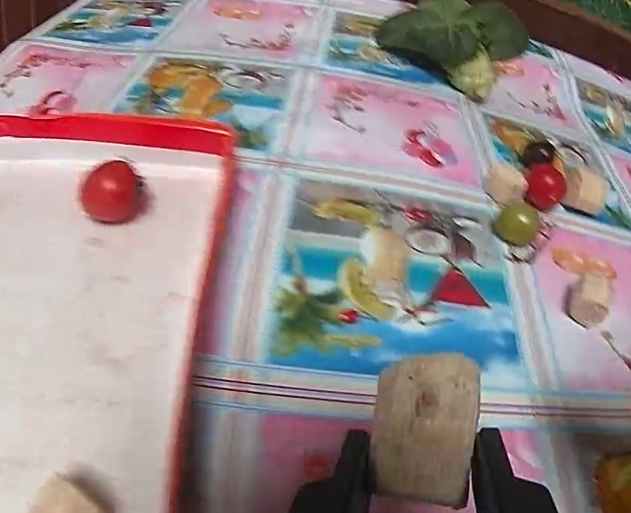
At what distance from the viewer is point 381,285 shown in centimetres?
23.4

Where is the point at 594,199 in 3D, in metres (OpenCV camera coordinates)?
(0.196, -0.047, 0.296)

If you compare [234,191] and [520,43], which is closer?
[234,191]

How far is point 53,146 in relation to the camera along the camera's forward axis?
0.850 ft

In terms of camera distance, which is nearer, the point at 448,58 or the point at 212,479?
the point at 212,479

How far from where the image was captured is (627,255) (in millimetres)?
288

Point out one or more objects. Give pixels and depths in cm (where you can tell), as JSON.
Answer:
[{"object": "leafy green vegetable", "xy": [462, 40], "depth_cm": 38.2}, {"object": "red tray", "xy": [195, 282]}, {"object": "dark fruit", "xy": [539, 151], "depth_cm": 32.4}, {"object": "red tomato", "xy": [110, 190], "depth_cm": 21.8}, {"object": "green fruit", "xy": [516, 223], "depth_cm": 25.7}, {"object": "beige fruit chunk", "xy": [427, 427], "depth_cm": 10.4}]

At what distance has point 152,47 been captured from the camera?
388 millimetres

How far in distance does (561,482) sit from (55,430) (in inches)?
8.47

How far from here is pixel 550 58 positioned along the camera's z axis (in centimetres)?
49.7

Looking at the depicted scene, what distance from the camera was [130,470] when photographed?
15.4 cm

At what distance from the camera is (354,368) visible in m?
0.200

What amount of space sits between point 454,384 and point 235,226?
6.55 inches

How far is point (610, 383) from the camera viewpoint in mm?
211

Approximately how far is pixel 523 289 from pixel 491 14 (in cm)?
28.9

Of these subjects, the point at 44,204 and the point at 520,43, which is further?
the point at 520,43

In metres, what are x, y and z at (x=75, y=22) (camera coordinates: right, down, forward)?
(-0.261, -0.245, 0.406)

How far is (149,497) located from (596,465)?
0.640 ft
